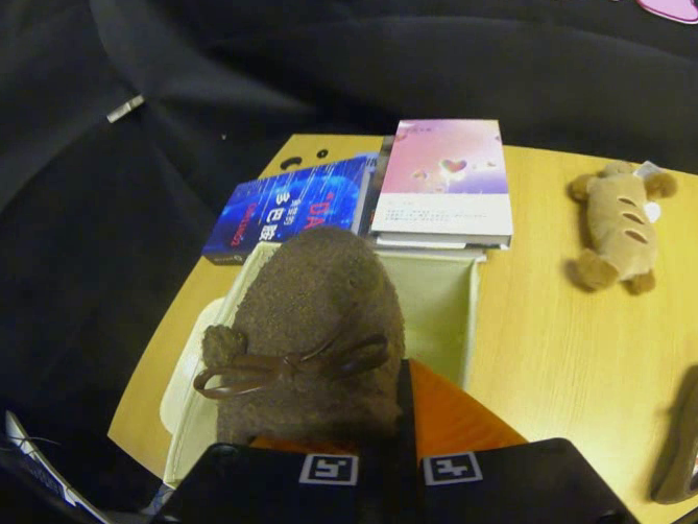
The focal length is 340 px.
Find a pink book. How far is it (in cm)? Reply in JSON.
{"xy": [446, 179], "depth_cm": 42.0}
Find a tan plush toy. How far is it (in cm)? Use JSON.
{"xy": [619, 225], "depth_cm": 37.1}
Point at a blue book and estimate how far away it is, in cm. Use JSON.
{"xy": [289, 207], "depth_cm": 49.4}
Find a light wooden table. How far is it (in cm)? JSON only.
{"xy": [572, 361], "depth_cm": 33.0}
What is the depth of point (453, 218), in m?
0.372
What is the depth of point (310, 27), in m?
0.537
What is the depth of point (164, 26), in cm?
53.8
